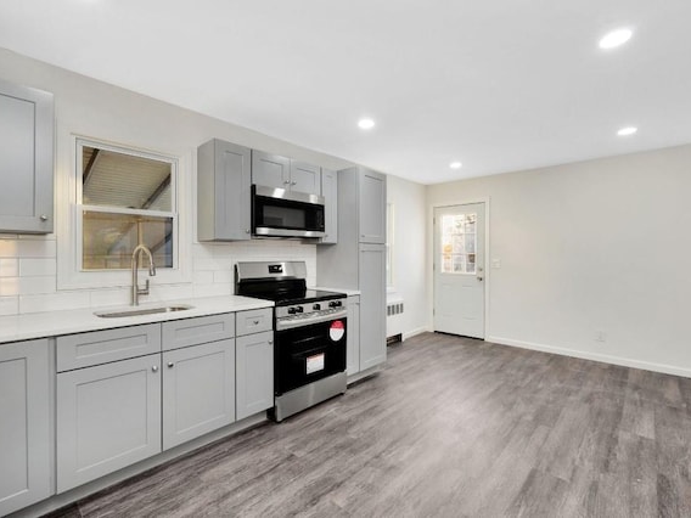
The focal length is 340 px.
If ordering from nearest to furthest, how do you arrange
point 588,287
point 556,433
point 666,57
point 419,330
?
point 666,57 → point 556,433 → point 588,287 → point 419,330

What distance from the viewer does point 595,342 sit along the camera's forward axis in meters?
4.24

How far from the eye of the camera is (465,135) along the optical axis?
344 centimetres

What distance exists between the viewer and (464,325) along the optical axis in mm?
5371

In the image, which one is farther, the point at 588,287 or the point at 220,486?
the point at 588,287

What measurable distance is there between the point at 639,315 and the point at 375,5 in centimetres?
442

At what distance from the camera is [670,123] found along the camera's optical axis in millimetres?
3096

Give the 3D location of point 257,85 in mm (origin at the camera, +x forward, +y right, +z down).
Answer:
(2486, -646, -1274)

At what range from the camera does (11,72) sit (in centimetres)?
208

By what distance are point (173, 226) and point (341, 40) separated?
1891 mm

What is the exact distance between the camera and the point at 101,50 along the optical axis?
2.06m

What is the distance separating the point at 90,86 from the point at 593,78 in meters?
3.47

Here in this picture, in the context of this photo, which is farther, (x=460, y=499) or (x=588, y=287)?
(x=588, y=287)

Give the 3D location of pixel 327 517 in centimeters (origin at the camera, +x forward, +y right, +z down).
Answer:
(174, -9, 132)

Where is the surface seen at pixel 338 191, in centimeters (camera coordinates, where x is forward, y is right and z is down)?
(374, -7, -75)

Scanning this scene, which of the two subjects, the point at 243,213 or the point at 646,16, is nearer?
the point at 646,16

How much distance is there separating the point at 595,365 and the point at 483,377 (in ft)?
5.10

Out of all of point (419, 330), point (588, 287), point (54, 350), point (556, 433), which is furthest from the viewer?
point (419, 330)

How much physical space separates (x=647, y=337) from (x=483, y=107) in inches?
132

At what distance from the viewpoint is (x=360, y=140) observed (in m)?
3.61

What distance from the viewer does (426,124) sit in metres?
3.17

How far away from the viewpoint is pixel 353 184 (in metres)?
3.60

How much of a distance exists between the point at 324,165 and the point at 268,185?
1226 mm
